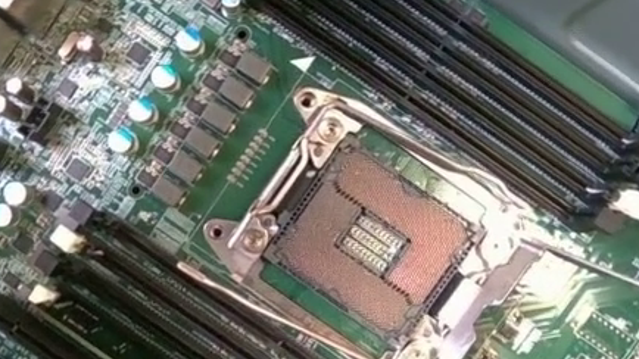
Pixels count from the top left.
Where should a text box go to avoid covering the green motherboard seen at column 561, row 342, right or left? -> left
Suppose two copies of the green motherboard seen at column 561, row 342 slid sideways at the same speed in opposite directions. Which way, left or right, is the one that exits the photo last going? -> left
